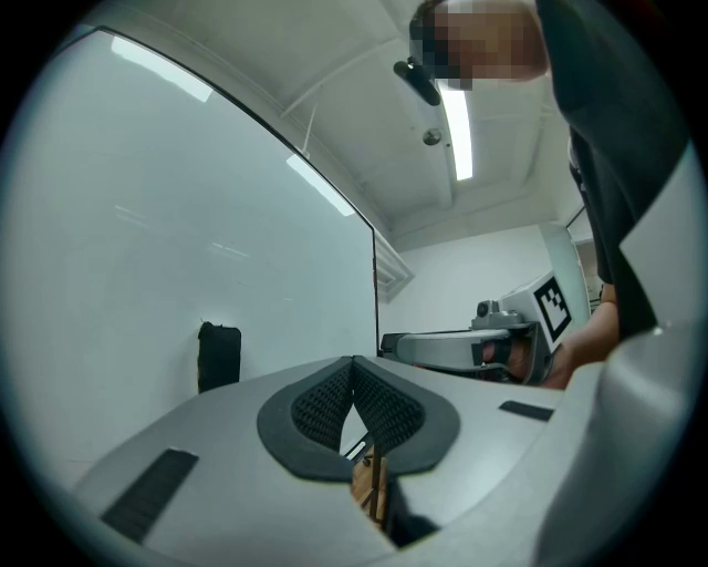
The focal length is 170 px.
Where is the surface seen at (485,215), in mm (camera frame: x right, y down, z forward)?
(2453, -1236, 2524)

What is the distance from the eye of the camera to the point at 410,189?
2734mm

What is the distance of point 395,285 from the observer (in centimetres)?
321.9

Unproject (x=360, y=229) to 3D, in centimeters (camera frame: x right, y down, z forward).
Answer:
(2.8, -22.4, 70.3)

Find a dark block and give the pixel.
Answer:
(218, 357)

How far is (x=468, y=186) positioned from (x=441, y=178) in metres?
0.794

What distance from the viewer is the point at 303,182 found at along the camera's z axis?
16.88 inches

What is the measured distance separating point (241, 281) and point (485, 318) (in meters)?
0.359

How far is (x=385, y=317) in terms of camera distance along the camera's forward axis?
3128 mm

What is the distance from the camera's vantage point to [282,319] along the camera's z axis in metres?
0.316

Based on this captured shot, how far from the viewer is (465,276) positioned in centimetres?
252.0

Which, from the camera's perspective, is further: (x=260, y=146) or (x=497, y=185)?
(x=497, y=185)

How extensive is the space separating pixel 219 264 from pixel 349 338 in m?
0.407

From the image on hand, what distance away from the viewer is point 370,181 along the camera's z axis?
2543 mm

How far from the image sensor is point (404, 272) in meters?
2.886

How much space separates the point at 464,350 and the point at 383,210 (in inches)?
141.18

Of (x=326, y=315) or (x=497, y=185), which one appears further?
(x=497, y=185)

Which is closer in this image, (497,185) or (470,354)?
(470,354)
